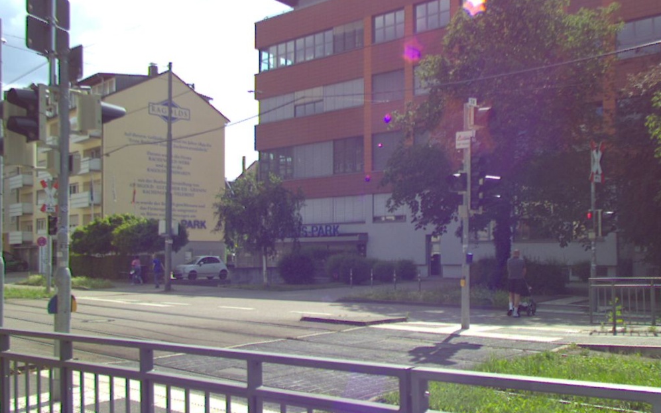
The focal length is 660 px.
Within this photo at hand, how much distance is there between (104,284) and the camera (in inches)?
1411

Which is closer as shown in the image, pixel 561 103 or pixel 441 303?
pixel 441 303

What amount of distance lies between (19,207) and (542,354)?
220ft

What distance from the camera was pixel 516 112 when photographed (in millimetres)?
25297

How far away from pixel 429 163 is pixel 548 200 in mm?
5847

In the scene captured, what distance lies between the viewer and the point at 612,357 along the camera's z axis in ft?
31.3

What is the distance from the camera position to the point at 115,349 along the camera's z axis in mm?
10843

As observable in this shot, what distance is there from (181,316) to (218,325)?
2.69 meters

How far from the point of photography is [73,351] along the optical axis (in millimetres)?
10815

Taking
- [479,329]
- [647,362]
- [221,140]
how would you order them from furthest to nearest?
[221,140], [479,329], [647,362]

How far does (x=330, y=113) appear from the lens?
1996 inches

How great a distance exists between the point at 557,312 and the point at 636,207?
22.3 ft

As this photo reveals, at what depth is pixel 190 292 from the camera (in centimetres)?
3206

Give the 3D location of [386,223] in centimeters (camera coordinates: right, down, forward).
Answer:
(398, 122, 4683)

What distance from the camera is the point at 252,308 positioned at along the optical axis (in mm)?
21086

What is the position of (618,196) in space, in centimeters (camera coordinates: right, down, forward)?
(1130, -37, 2584)

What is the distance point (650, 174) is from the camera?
23100mm

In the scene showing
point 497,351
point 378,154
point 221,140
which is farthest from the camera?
point 221,140

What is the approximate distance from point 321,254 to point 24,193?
39.8 meters

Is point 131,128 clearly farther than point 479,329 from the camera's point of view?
Yes

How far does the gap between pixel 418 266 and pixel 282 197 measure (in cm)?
1669

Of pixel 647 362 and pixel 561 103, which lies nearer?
pixel 647 362

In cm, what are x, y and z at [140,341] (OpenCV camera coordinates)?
(-345, 239, 1199)
